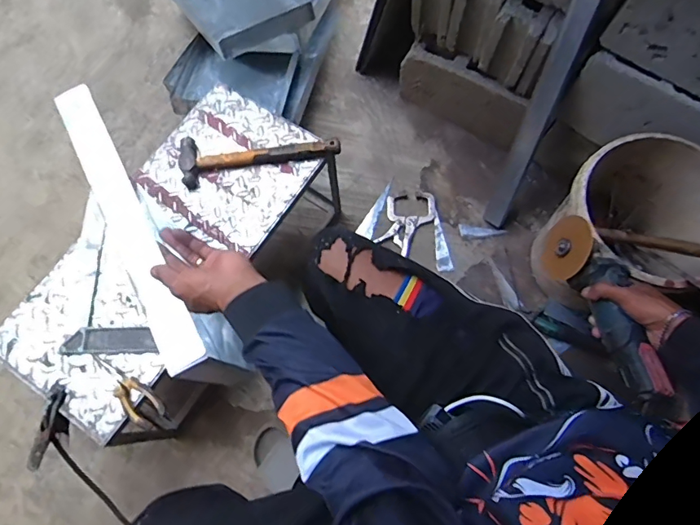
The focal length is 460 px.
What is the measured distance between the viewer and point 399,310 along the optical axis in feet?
1.876

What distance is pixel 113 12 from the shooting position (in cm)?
140.9

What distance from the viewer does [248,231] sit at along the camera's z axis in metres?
0.881

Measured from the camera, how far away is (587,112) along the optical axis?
39.43 inches

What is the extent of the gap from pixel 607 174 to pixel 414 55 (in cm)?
52.8

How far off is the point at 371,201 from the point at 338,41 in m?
0.536

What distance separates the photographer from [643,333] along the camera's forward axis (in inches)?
24.01

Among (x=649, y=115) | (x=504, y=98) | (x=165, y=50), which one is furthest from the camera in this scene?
(x=165, y=50)

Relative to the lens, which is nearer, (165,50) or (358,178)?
(358,178)

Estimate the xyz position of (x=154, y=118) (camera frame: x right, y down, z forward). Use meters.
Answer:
(-0.557, -0.410, 1.321)

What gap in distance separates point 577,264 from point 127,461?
990 mm

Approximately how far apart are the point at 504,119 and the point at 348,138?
406 mm

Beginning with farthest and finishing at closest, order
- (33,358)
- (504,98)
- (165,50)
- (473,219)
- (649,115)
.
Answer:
(165,50)
(473,219)
(504,98)
(649,115)
(33,358)

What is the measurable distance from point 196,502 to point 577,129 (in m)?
1.042

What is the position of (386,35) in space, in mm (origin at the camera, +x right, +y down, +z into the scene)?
(94, -583, 1191)

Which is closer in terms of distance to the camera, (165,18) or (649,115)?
(649,115)

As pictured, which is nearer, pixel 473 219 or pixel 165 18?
pixel 473 219

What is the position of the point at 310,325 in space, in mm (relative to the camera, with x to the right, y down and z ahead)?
(-40, 65, 476)

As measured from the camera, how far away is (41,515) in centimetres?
99.2

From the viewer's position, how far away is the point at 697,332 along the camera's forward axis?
1.881 ft

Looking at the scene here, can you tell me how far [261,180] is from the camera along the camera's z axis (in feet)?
2.981

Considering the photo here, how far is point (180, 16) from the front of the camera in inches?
55.25

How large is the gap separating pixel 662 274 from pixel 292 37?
98.1 cm
